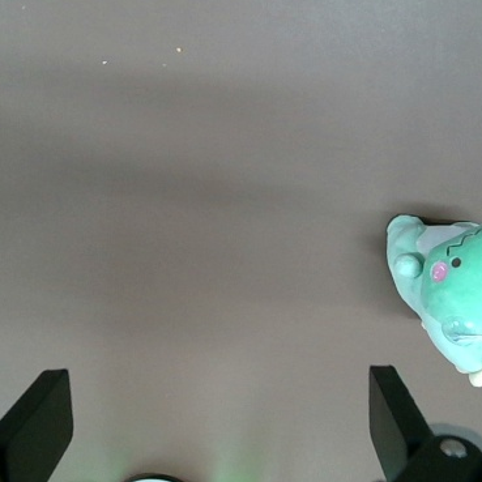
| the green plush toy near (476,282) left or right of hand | Right. |
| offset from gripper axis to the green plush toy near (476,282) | 18.7 centimeters to the right, 3.7 centimeters down. |
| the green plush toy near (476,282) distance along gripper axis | 22.6 centimeters. |
